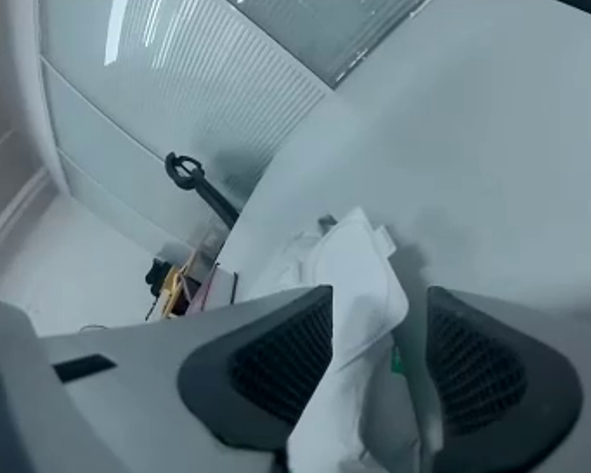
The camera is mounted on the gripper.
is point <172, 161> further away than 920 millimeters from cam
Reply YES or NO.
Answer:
YES
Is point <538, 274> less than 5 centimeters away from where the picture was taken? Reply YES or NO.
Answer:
NO
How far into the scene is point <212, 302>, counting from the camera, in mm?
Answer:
Somewhere near 432 millimeters.
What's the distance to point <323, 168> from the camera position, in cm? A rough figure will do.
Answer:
I'd say 41 centimeters.
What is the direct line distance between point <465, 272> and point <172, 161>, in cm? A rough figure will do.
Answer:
approx 130 centimeters
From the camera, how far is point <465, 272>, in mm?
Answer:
Point <465, 272> sits about 118 millimeters away.
